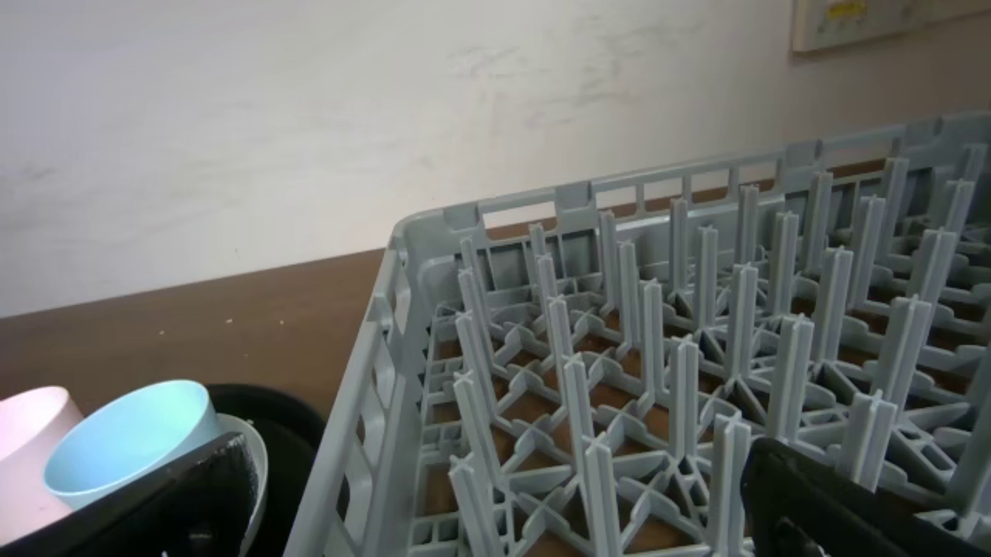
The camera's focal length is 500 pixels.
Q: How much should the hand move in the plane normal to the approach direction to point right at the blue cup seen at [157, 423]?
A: left 7.6 in, down 4.9 in
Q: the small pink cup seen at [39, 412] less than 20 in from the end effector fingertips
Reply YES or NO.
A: YES
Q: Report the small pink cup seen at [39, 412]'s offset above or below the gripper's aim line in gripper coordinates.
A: down 5.0 in
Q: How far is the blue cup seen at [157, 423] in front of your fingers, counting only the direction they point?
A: 6.0 in
